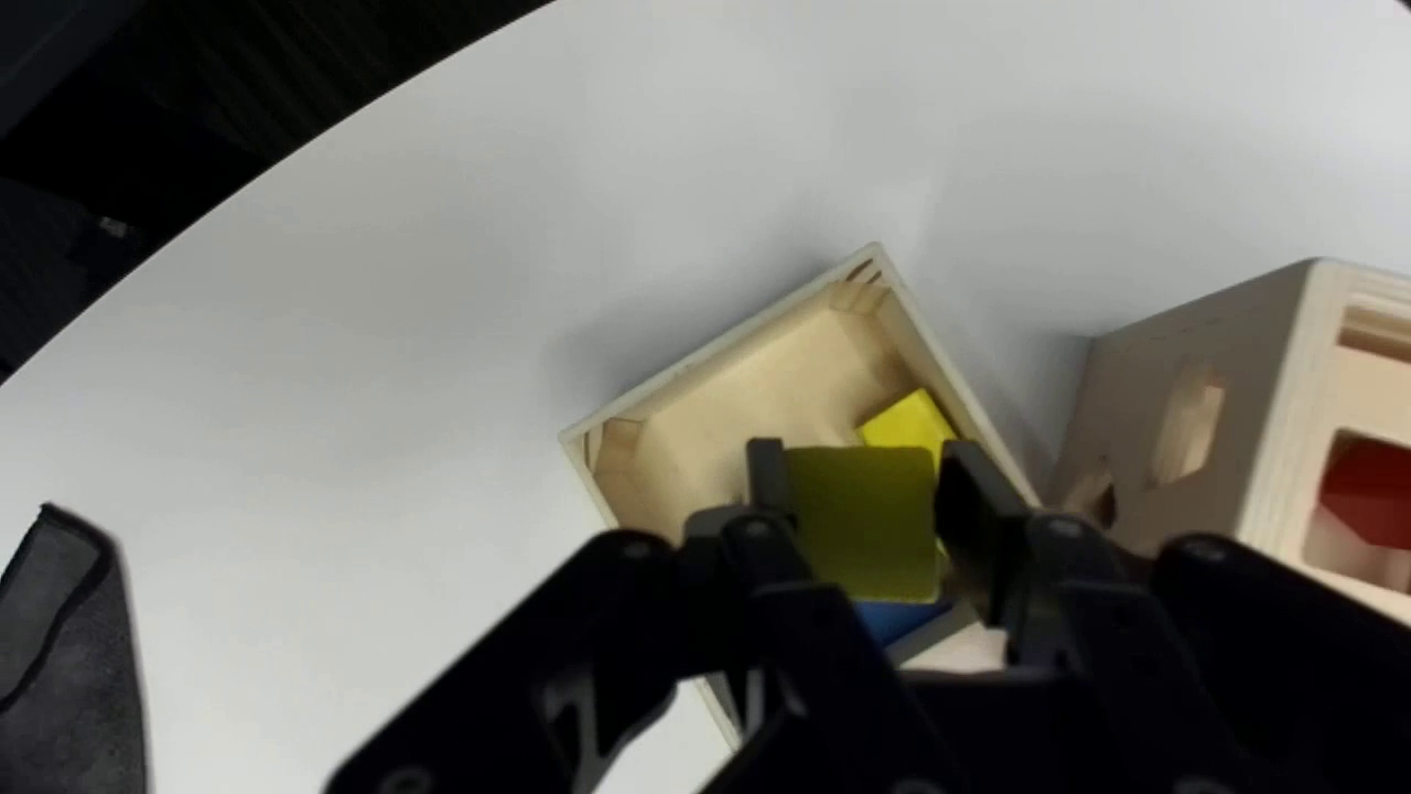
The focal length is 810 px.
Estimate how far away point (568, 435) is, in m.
0.28
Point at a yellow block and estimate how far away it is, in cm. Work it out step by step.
Pixel: (865, 528)
Endpoints: (860, 445), (868, 601)
Apparent size = √((868 - 860)² + (601 - 445)²) = 156 px
True size ≈ 3.2 cm
Depth = focal length · true size / apparent size = 810 · 3.2 / 156 = 16.6 cm
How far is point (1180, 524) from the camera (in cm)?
21.6
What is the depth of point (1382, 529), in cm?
24.6
